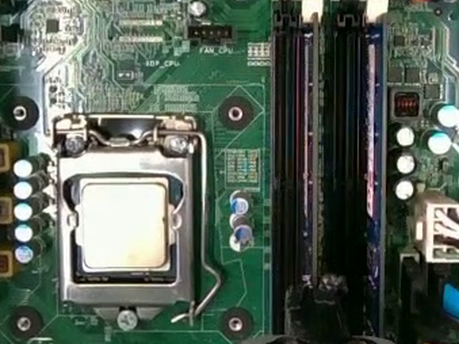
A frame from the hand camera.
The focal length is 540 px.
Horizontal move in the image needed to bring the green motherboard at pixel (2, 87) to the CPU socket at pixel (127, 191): right.
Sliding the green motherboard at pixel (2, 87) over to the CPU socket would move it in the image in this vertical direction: down.
